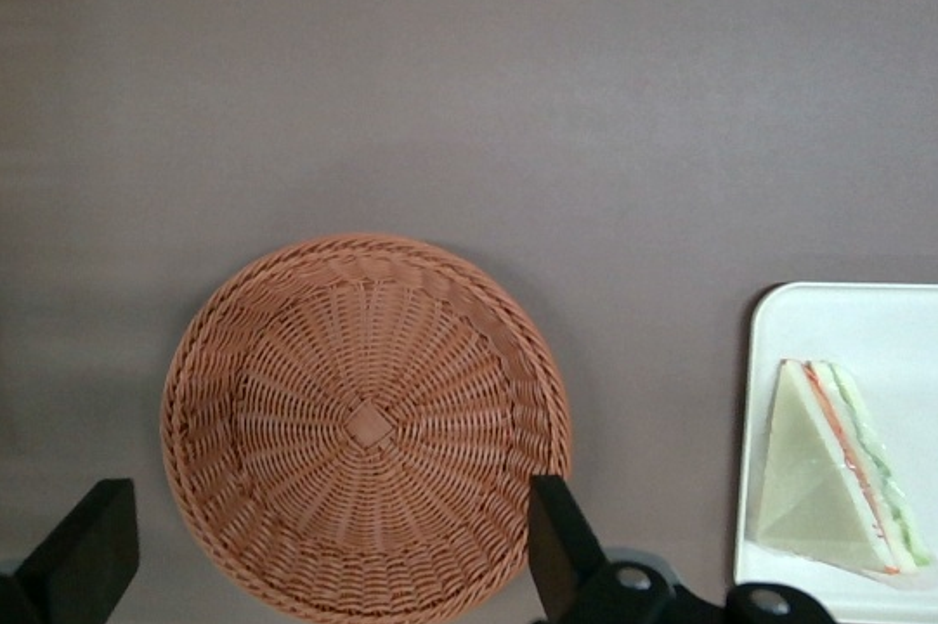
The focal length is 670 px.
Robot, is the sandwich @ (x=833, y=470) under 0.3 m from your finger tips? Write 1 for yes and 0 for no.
0
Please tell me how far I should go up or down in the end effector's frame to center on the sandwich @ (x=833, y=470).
0.134 m down
